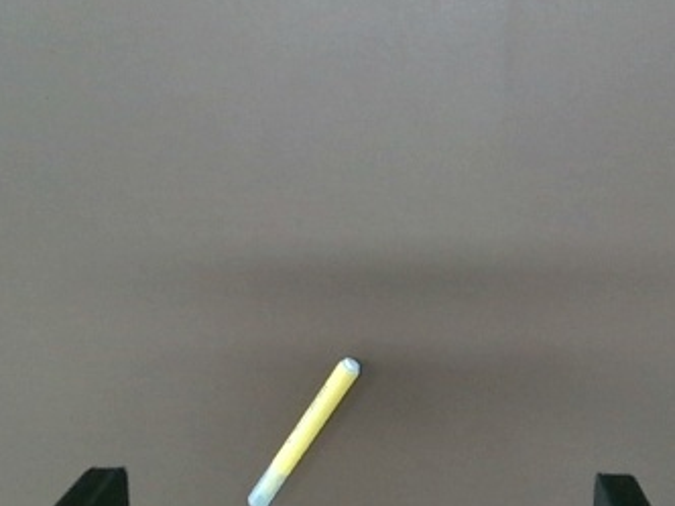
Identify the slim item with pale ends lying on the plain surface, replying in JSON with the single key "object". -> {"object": "yellow pen-like stick"}
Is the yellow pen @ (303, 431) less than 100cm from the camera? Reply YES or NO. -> YES
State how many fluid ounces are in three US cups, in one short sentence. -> Three US cups hold 24 US fluid ounces.
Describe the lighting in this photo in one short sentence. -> The lighting is soft and rather dim, with faint, blurry shadows on the surface.
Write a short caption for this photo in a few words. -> Yellow pen-like stick between gripper tips
